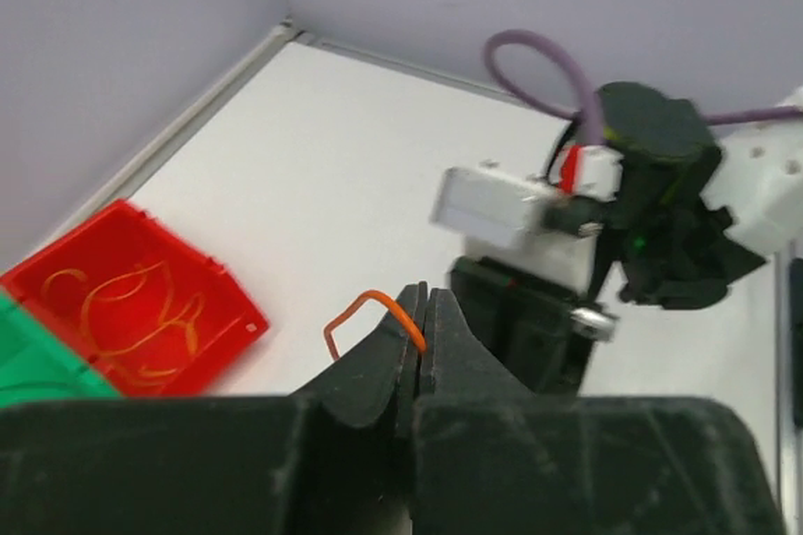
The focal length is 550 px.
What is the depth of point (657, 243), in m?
0.32
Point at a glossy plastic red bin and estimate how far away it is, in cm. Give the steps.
Position in the image: (157, 316)
Edge pixels: (65, 236), (220, 372)
Apparent size = sqrt((220 - 65)^2 + (372 - 236)^2) = 206 px
Real size: about 18.3 cm
Depth = focal length * real size / apparent size = 550 * 18.3 / 206 = 48.9 cm
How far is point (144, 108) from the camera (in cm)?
64.6
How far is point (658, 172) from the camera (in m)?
0.25
